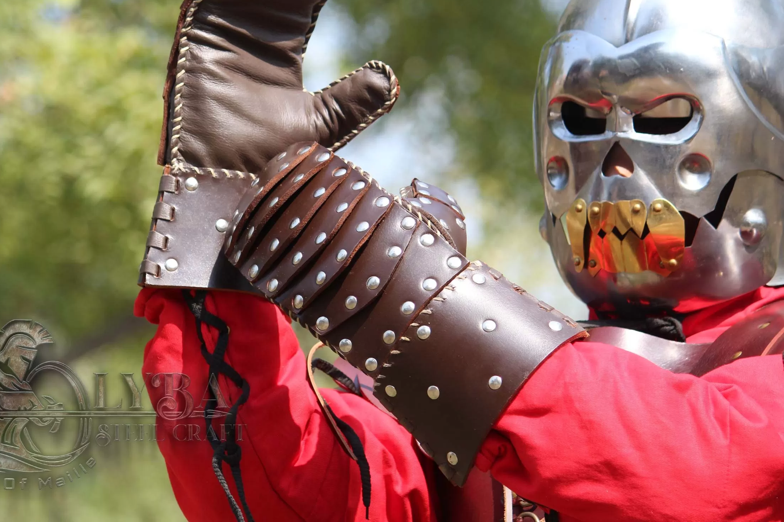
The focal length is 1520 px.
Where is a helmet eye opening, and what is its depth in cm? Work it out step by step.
Location: (664, 117)
Opposite edges: (634, 127), (694, 108)
Size in the image = sqrt((694 - 634)^2 + (127 - 108)^2) = 63 px
Actual size ≈ 5.3 cm
Depth = focal length * actual size / size in the image = 1520 * 5.3 / 63 = 127.9 cm
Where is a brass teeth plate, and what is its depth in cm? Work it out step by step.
Location: (625, 235)
Opposite edges: (564, 231), (684, 239)
Size in the image = sqrt((684 - 564)^2 + (239 - 231)^2) = 120 px
Actual size ≈ 10.0 cm
Depth = focal length * actual size / size in the image = 1520 * 10.0 / 120 = 126.7 cm
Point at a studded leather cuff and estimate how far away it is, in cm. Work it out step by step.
Location: (396, 294)
Opposite edges: (261, 176), (512, 396)
Size in the image = sqrt((512 - 261)^2 + (396 - 176)^2) = 334 px
Actual size ≈ 23.5 cm
Depth = focal length * actual size / size in the image = 1520 * 23.5 / 334 = 106.9 cm
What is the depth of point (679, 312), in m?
1.294
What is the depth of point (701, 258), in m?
1.262
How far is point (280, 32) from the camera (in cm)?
121.4
